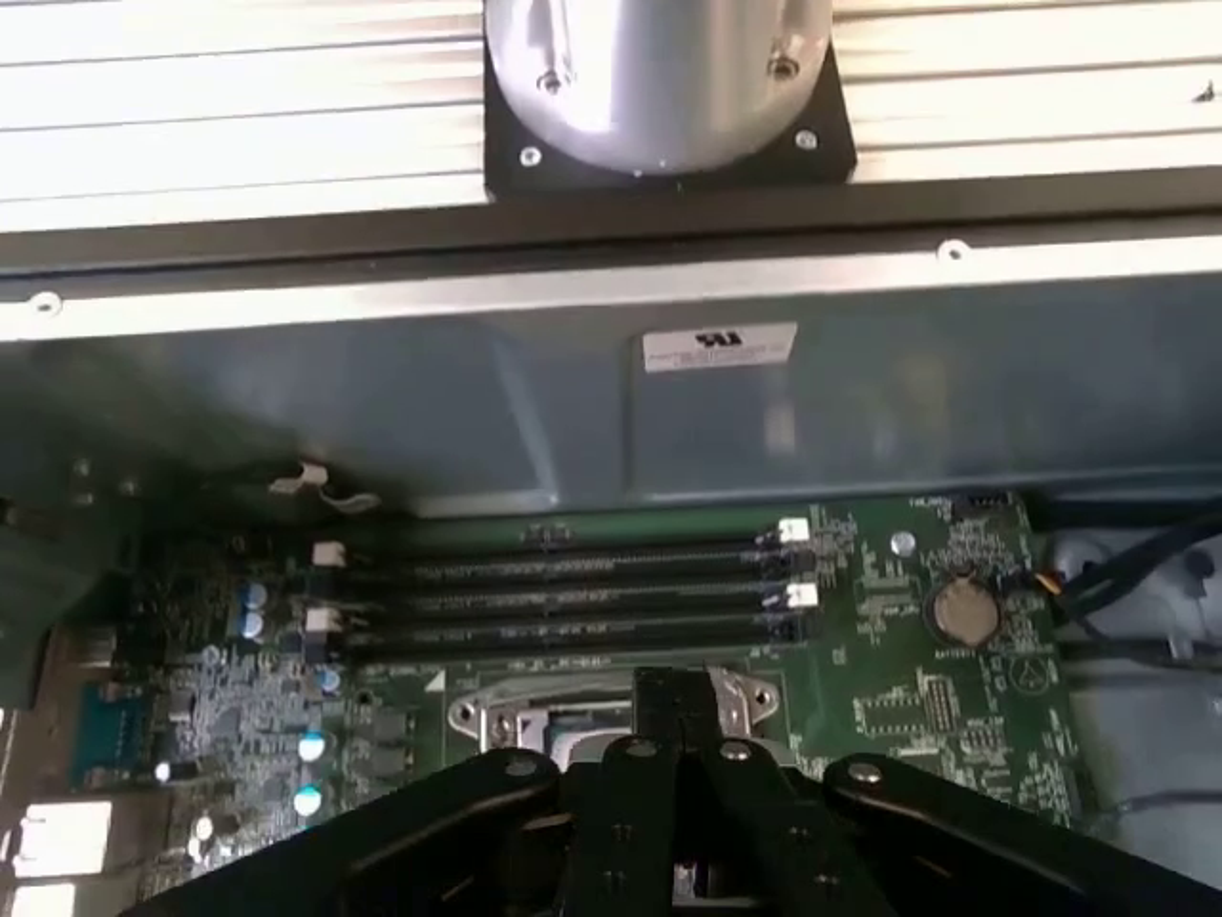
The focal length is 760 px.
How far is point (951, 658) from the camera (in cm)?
23.9
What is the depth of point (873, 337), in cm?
15.0
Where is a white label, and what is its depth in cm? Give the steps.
Location: (736, 344)
Edge pixels: (643, 352), (794, 342)
Apparent span = √((794 - 643)² + (352 - 342)²) = 151 px
Actual span ≈ 3.0 cm
Depth = focal length × actual span / apparent span = 760 × 3.0 / 151 = 15.1 cm
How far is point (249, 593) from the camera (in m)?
0.24
